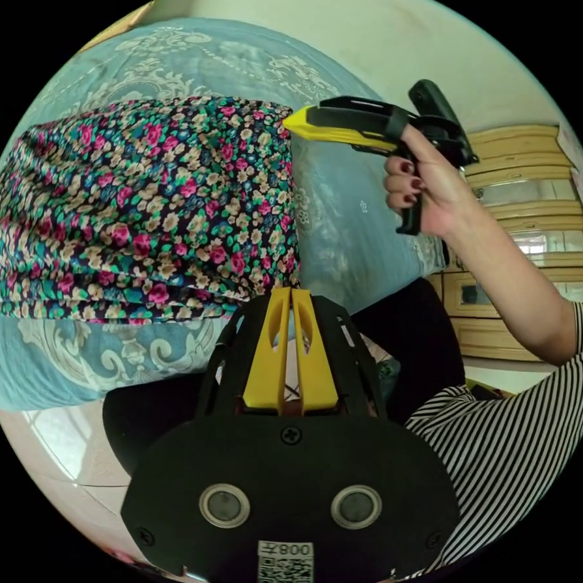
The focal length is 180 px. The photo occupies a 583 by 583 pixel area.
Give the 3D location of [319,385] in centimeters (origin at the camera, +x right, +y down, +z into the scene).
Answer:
(1.1, 3.7, 6.6)

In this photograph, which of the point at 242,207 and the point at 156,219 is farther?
the point at 242,207

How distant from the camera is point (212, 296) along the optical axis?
0.514 feet

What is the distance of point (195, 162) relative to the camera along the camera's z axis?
140 mm

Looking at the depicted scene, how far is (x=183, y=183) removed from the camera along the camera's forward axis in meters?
0.136

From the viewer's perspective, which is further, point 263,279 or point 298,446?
point 263,279

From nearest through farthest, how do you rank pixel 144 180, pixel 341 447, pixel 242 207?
pixel 341 447 < pixel 144 180 < pixel 242 207

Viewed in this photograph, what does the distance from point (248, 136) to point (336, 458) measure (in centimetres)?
29.2

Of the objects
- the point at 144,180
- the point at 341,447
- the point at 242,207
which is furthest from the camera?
the point at 242,207

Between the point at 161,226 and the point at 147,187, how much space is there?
0.149ft

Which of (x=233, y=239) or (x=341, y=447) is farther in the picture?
(x=233, y=239)

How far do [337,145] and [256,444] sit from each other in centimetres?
47.3

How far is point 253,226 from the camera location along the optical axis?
0.622 ft

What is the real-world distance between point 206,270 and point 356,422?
0.156 m

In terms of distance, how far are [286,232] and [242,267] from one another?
2.76 inches

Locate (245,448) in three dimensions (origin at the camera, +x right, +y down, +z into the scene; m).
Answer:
(-0.014, 0.047, 0.041)

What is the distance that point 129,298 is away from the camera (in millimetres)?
113

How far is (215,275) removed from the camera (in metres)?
0.157

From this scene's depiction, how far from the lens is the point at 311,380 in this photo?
68mm

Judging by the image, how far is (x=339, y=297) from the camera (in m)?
0.285

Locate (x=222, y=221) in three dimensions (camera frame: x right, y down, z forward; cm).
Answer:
(-6.9, -7.1, 16.8)

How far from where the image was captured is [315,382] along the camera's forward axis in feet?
0.222

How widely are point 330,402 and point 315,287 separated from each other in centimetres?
20.3
